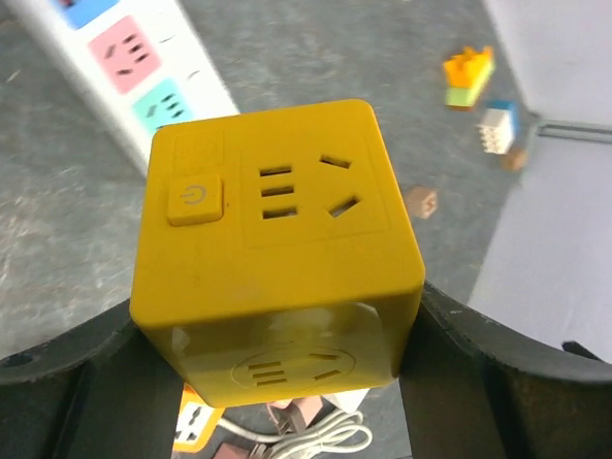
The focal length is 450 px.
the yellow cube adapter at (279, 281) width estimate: 5.8 centimeters.
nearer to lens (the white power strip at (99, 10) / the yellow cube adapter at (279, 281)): The yellow cube adapter.
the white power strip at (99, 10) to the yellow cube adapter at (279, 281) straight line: 22.7 centimeters.
